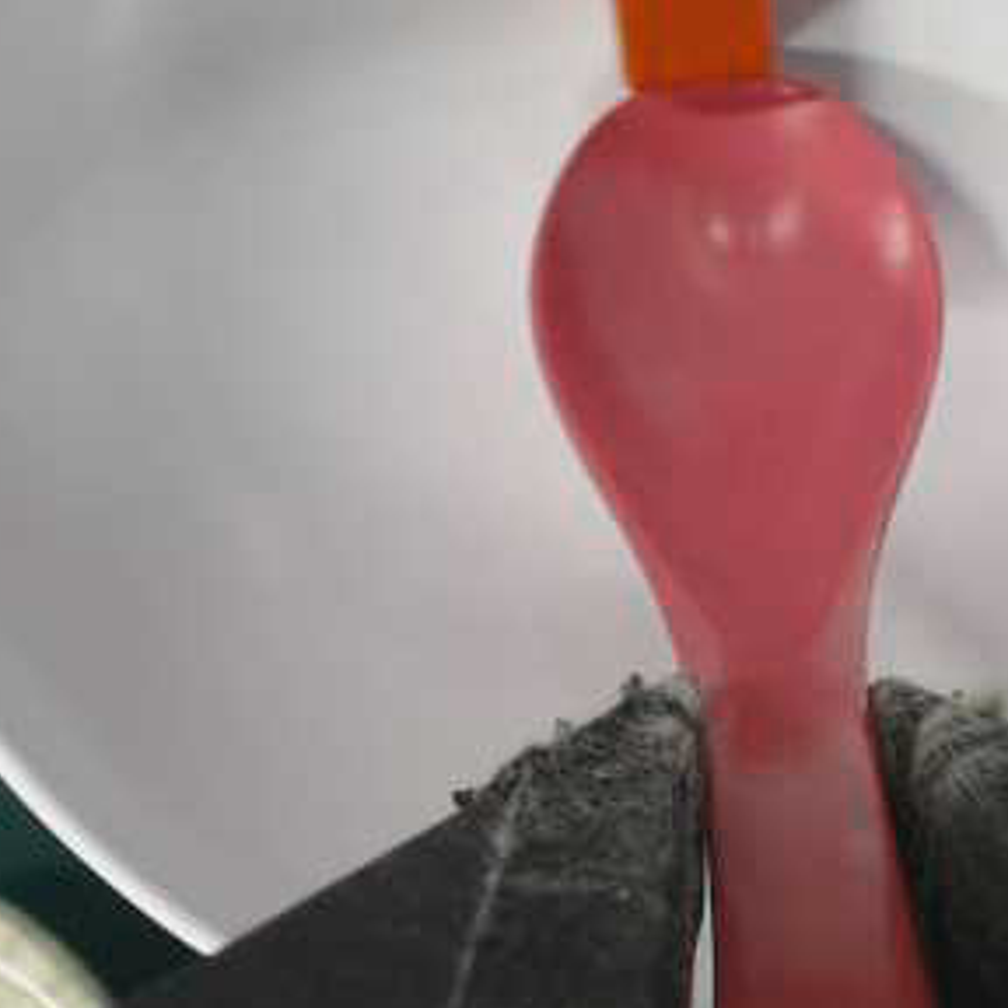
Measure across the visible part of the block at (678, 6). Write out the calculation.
Physical span ≈ 1.4 cm
Edge pixels: (616, 11), (773, 0)
Span in the image = √((773 − 616)² + (11 − 0)²) = 157 px
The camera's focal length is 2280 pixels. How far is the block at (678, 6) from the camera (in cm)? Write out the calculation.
Distance = focal length × physical span / span in the image = 2280 × 1.4 / 157 = 20.3 cm
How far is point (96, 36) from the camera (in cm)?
20.7
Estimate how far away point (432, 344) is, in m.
0.231
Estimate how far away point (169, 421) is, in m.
0.215
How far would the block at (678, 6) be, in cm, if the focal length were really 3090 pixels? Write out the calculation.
Distance = focal length × physical span / span in the image = 3090 × 1.4 / 157 = 27.6 cm
